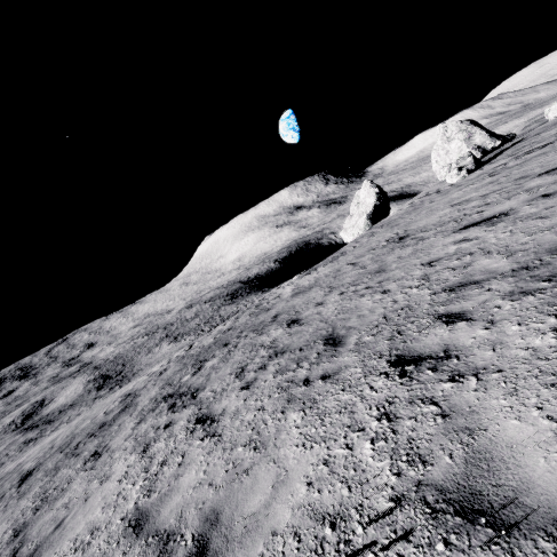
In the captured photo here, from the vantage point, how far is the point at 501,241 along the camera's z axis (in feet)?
22.2

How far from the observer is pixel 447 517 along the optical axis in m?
2.57

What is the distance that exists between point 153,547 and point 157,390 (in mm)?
8626

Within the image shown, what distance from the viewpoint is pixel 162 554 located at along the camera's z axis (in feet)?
13.0

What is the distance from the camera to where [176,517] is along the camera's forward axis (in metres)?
4.43

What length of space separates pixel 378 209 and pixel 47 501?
39.4 meters

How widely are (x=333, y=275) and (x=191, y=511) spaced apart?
11.1 m

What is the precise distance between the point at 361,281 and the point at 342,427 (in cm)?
649

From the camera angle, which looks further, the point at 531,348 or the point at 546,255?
the point at 546,255

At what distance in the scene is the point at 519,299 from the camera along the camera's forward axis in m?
4.54

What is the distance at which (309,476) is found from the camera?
3787 mm

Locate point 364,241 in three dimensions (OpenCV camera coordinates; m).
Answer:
(4.46, -1.90, 18.77)

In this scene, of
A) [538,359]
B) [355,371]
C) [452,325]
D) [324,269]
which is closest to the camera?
[538,359]

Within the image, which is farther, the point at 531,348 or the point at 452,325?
the point at 452,325

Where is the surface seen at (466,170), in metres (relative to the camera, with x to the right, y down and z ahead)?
(11.32, -6.48, 21.58)

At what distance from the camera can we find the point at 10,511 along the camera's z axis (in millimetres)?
8721

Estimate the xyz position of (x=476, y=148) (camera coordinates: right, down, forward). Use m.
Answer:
(20.22, -13.30, 36.43)

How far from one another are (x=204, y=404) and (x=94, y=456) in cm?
349

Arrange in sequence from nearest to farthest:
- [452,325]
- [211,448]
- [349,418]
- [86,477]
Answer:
[349,418] → [452,325] → [211,448] → [86,477]

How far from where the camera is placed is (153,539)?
4289 millimetres

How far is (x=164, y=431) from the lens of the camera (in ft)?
25.2

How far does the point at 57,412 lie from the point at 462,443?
92.2m
